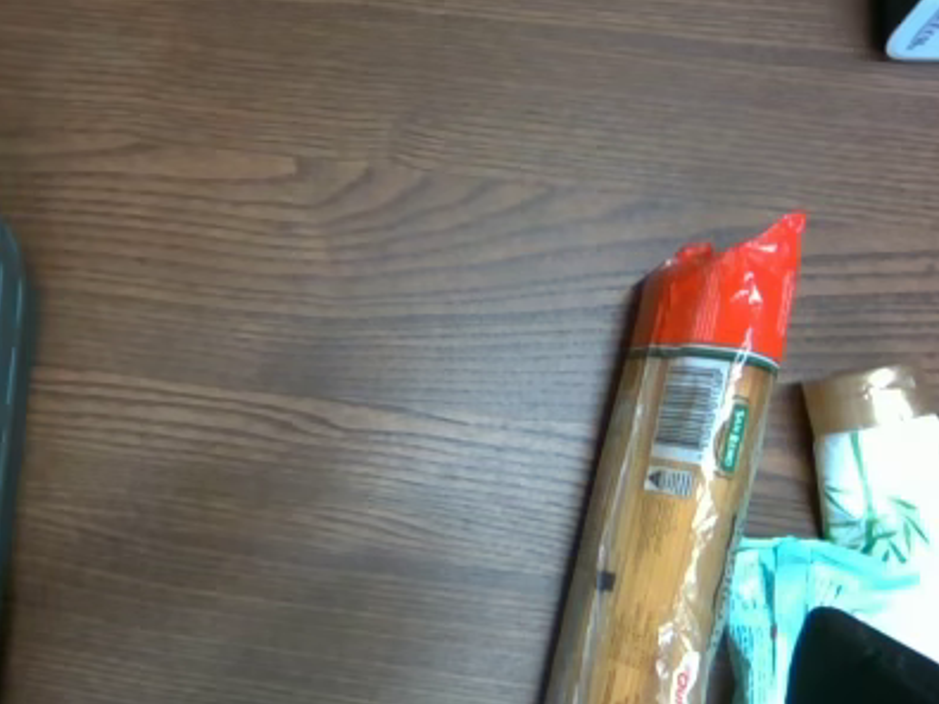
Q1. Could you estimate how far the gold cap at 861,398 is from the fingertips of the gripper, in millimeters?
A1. 336

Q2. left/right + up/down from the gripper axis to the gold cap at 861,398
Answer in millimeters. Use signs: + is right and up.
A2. 221, -89

